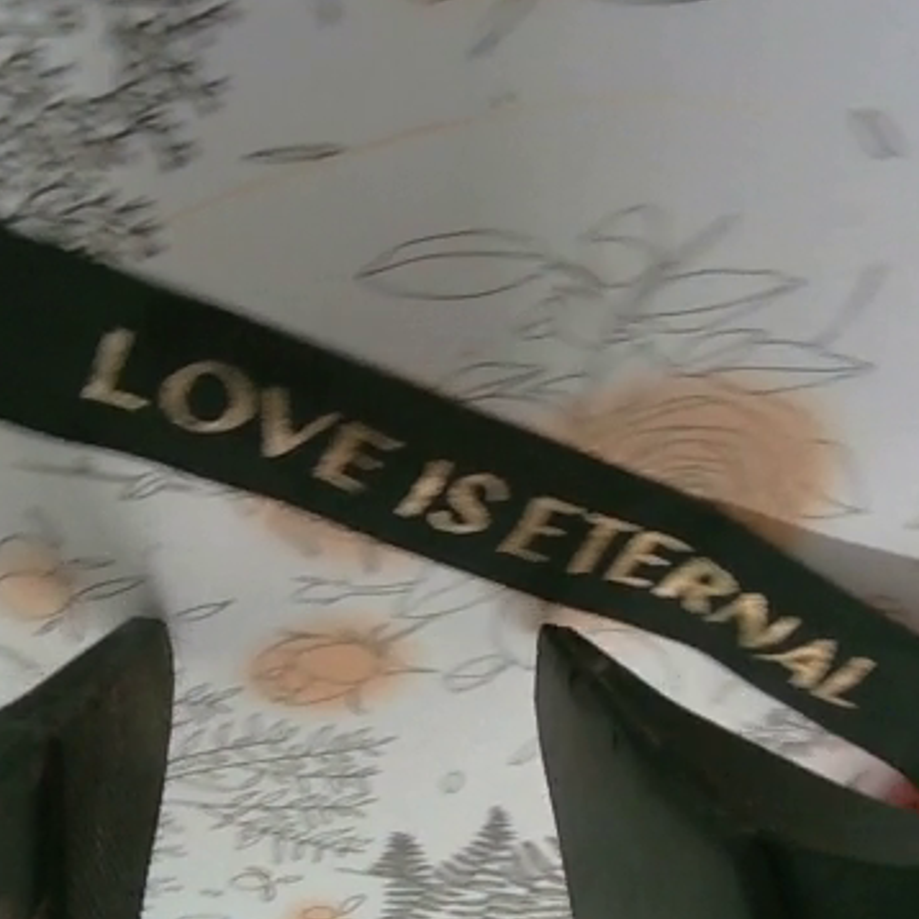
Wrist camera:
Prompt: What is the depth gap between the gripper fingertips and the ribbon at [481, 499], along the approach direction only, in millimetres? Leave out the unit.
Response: 8

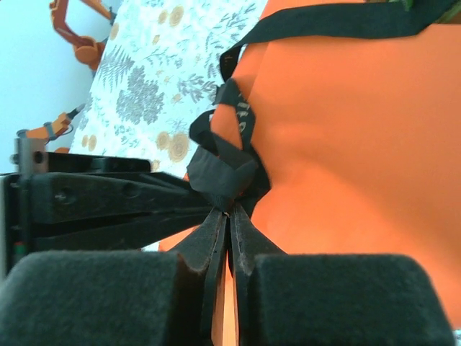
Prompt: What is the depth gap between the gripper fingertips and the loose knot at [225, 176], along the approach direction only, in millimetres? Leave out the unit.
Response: 17

